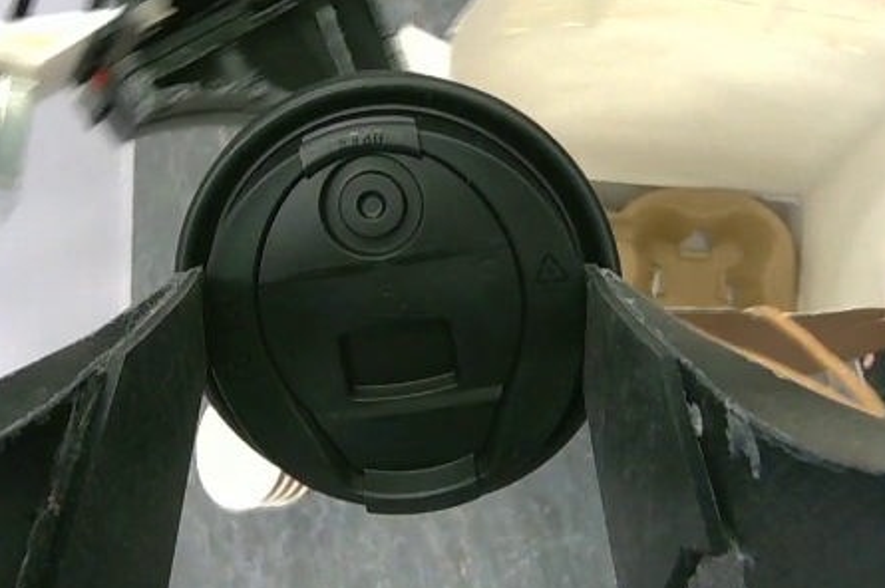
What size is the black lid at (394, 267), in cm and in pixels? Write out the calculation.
Actual size: about 8.0 cm
Endpoints: (345, 499), (435, 79)
Size in the image = sqrt((435 - 345)^2 + (499 - 79)^2) = 430 px
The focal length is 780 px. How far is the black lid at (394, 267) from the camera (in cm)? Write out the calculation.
Depth = focal length * actual size / size in the image = 780 * 8.0 / 430 = 14.5 cm
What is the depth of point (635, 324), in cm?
11.5
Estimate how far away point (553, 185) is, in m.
0.149
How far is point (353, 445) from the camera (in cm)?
14.5
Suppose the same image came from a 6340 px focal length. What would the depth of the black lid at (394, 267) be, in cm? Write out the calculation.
Depth = focal length * actual size / size in the image = 6340 * 8.0 / 430 = 118.0 cm
